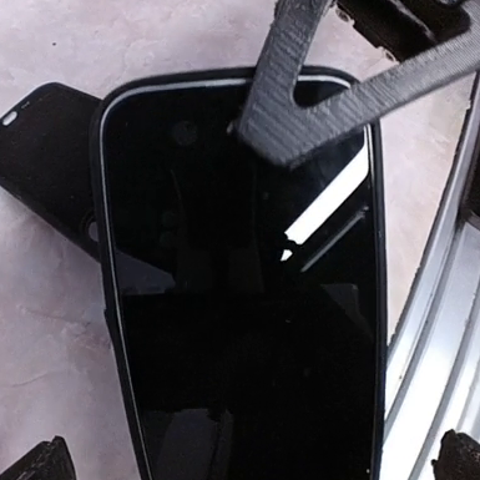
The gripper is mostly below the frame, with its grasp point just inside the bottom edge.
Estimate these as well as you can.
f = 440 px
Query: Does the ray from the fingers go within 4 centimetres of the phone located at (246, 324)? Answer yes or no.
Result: Yes
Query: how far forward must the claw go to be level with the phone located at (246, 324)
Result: 3.4 centimetres
